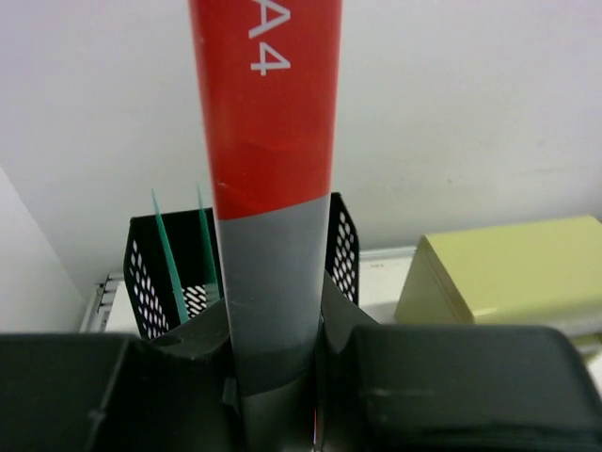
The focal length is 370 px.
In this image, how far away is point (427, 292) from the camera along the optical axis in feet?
1.675

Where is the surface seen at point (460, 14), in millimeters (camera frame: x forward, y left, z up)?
(522, -225, 310)

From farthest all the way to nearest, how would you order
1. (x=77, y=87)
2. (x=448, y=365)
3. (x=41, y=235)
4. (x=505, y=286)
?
(x=41, y=235)
(x=77, y=87)
(x=505, y=286)
(x=448, y=365)

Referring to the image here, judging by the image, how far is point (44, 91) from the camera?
0.507m

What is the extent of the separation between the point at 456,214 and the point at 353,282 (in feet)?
1.429

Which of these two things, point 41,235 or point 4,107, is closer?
point 4,107

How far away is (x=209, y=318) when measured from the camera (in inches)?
3.53

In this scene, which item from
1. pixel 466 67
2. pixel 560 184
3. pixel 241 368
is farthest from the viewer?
pixel 560 184

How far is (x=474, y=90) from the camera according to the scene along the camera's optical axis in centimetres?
60.3

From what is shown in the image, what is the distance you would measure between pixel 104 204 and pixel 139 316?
1.068 ft

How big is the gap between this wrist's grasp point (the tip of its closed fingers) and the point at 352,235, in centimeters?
28.8

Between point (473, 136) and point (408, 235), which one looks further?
point (408, 235)

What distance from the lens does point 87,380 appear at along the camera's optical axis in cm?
3.7

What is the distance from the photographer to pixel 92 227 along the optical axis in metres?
0.663

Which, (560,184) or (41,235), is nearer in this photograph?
(41,235)

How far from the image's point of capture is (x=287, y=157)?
0.202ft

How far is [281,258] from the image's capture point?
0.230 feet

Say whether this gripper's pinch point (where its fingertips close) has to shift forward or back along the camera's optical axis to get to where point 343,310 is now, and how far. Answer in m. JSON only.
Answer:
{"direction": "back", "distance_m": 0.056}

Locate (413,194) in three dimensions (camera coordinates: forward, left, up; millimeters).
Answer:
(726, -217, 72)

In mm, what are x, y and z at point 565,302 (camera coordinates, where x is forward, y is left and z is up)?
(434, -313, -86)

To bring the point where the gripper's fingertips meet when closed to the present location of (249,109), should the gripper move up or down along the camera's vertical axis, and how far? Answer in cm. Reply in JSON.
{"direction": "up", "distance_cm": 3.5}

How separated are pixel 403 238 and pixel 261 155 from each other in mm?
774

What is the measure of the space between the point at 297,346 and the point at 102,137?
1.947 feet

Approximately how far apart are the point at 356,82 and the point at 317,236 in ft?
1.801

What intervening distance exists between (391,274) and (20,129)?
66.2cm

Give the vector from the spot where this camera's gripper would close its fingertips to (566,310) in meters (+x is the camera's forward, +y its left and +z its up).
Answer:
(0.294, -0.327, -0.080)

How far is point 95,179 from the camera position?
604 mm
